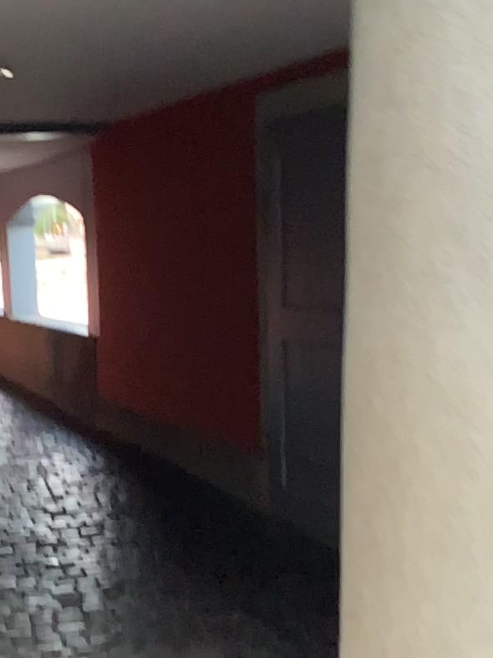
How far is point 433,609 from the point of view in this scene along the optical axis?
198cm

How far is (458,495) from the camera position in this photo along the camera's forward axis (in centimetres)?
196

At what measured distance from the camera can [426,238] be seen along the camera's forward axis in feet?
6.41

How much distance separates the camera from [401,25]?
1.93 metres

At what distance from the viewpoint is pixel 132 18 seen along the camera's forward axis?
15.1 ft
